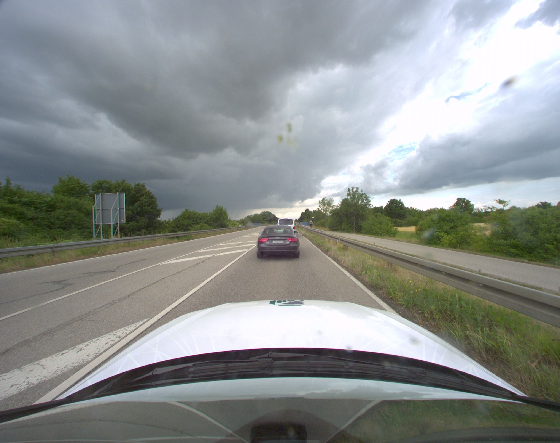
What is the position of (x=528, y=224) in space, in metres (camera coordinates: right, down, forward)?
(9.87, 0.18, 8.47)

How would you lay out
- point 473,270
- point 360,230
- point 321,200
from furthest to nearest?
1. point 321,200
2. point 360,230
3. point 473,270

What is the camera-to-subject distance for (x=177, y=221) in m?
38.9

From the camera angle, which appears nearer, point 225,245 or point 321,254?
point 321,254

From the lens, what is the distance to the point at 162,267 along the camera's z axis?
7.32 metres

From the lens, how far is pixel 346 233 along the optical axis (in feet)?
87.1

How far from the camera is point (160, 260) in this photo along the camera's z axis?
28.9 ft

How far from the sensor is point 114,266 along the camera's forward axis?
7.83m

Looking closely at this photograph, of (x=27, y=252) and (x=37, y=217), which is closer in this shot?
(x=27, y=252)

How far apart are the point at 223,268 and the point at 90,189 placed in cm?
2929

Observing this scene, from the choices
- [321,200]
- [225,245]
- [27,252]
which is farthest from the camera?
[321,200]

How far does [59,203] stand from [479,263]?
1218 inches

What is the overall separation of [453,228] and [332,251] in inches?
354

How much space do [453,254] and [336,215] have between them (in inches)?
900

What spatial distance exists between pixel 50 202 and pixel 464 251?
31.2 metres

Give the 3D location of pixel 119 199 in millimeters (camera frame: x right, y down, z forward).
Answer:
(-10953, -1350, 13972)

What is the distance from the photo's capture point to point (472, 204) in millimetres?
68279

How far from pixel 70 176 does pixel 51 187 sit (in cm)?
219

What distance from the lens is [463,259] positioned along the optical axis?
814 cm

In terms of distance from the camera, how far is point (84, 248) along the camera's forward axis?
10.4 metres

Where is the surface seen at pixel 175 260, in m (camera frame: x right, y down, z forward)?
(-4.50, 1.65, 8.70)

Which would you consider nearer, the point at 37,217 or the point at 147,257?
the point at 147,257

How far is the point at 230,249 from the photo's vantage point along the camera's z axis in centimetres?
1229
